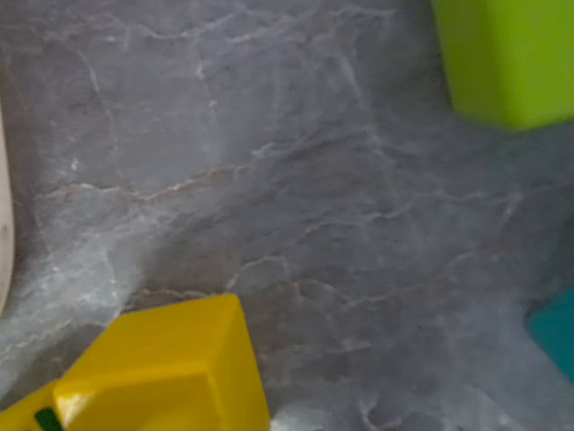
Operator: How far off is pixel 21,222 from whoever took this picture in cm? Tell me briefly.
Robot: I'd estimate 10.5 centimetres.
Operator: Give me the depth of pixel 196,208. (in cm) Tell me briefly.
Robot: It's about 10.3 centimetres away.
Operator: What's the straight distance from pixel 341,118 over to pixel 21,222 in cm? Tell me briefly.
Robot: Approximately 7.4 centimetres.
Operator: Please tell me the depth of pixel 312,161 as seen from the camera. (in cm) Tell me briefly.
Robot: 10.0 centimetres from the camera.
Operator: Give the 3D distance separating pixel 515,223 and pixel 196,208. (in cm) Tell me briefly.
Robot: Estimated: 5.9 centimetres.
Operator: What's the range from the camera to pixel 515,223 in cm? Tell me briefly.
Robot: 10.0 centimetres, roughly.
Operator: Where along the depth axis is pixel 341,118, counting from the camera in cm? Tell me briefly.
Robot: Looks like 9.8 centimetres.
